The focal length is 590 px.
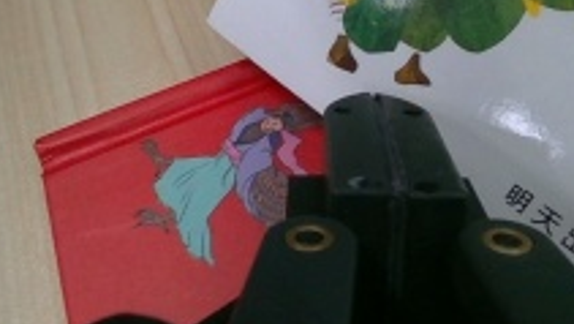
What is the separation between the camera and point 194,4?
0.521ft

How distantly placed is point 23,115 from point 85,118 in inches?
0.98

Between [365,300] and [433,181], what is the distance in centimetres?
1.7

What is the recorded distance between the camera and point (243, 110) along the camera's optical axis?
5.13 inches

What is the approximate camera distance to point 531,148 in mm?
96

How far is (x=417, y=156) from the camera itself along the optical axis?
0.08m

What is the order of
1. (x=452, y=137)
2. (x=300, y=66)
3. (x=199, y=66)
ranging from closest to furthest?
(x=452, y=137)
(x=300, y=66)
(x=199, y=66)

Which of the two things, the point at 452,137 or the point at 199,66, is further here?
the point at 199,66

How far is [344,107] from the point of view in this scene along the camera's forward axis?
91mm

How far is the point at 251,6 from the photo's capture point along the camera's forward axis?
0.395 feet

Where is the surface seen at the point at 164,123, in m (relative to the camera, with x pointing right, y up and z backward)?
(-0.027, 0.009, -0.132)

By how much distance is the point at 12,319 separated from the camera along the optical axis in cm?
12.6

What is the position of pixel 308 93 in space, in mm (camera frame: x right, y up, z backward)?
(4, 14, -117)

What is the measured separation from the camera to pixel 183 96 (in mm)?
134

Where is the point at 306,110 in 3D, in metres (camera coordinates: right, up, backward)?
(0.004, 0.011, -0.128)

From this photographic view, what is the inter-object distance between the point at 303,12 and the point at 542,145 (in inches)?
2.00

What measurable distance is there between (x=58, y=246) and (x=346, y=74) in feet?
0.22

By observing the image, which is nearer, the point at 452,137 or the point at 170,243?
the point at 452,137

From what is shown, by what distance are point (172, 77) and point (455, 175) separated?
0.303 ft

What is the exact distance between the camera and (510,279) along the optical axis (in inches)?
2.43

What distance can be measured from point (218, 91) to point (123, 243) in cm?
3.8

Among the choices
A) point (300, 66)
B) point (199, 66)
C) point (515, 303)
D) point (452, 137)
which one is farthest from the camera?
point (199, 66)
